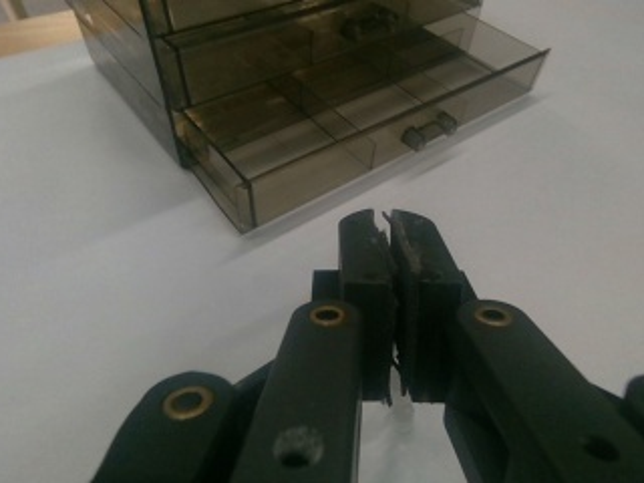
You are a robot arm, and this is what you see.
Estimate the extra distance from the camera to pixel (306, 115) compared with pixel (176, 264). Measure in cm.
6.5 centimeters

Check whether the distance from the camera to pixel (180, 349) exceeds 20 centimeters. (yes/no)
no

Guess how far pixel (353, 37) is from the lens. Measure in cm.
23.7 centimeters

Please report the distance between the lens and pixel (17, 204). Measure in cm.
21.6 centimeters

